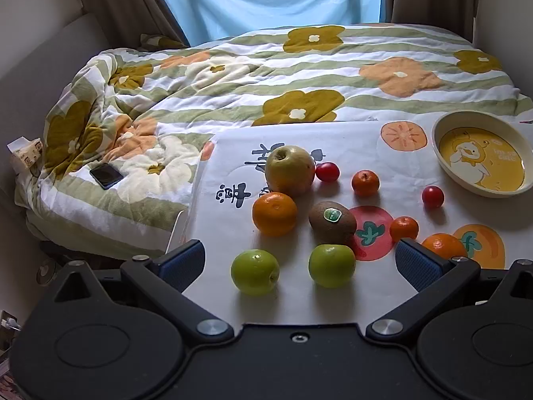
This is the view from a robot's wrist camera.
[request] After spinning the image half a turn, is the phone on the right-hand side?
[reply] yes
[request] If every pixel's x were replaced by width minus x, which side would the phone land on, left or right?
[reply] right
[request] If they were matching objects, which would take up more pixels in this wrist-camera shot, the green apple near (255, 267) or the phone?
[reply] the green apple
[request] Stretching a string straight from the camera to each, which of the green apple or the phone needs more string?
[reply] the phone
[request] Looking from the bottom of the picture upward, is the green apple seen earlier than the phone?
[reply] yes
